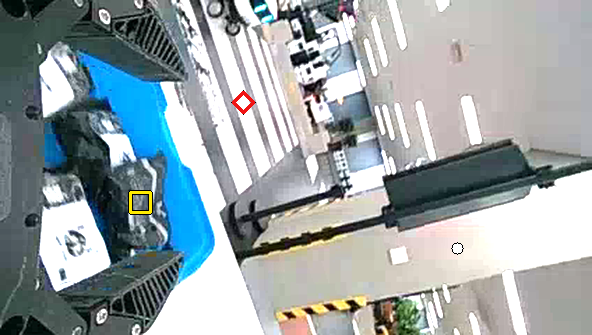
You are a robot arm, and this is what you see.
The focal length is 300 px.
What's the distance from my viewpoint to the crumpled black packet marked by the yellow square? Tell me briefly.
Its depth is about 0.32 m.
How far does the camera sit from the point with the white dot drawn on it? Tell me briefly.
That's 2.35 m.
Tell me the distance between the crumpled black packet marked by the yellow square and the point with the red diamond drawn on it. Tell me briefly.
roughly 3.34 m
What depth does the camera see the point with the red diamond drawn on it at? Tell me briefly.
Depth: 3.53 m.
